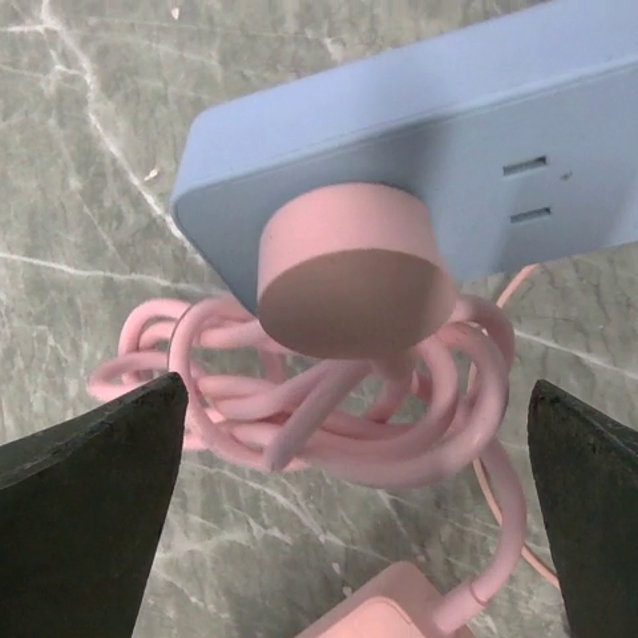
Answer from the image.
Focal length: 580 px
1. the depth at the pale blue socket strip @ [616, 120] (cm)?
9.3 centimeters.
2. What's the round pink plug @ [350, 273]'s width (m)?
0.032 meters.
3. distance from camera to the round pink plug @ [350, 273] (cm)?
9.6 centimeters.
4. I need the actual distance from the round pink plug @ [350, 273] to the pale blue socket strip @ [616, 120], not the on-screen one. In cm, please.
5.0 centimeters.
